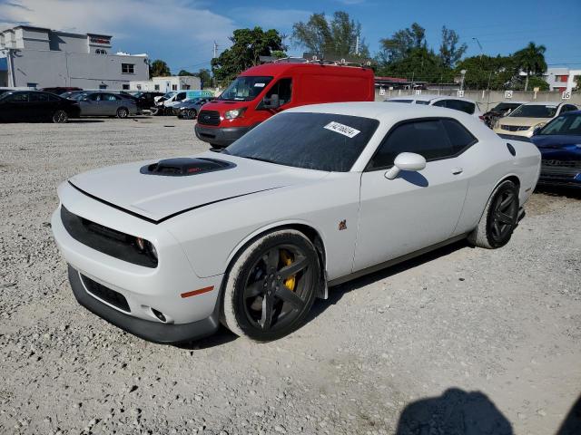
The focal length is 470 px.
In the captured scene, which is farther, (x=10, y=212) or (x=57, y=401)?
(x=10, y=212)

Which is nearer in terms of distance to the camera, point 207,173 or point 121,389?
point 121,389

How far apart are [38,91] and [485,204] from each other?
19.3 meters

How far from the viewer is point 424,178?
381cm

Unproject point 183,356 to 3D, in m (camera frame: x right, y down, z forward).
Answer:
(-0.67, 0.87, 2.95)

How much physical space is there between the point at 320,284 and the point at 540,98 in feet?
97.9

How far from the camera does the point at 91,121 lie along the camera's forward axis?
21.1m

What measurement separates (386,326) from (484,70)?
78081 millimetres

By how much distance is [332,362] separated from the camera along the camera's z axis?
2.94 meters

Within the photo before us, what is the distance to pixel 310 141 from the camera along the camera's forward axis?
150 inches

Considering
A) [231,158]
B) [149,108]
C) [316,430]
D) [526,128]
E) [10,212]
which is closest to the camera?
[316,430]

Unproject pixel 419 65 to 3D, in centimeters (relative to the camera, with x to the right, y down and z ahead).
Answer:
(2066, -2429, 7506)

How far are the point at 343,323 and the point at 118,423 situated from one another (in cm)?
164

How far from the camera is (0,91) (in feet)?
62.4

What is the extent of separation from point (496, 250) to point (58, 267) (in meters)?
4.32

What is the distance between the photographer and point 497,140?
4.82m

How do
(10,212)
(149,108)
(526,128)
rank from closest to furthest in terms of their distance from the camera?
(10,212) < (526,128) < (149,108)

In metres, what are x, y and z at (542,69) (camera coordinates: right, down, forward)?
(38.23, -22.53, 71.31)

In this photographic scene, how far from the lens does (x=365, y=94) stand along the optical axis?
13.9 meters

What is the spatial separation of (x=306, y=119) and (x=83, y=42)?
6973 centimetres

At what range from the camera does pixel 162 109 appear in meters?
29.4

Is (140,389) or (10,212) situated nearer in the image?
(140,389)

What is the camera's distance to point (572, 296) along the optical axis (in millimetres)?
3932
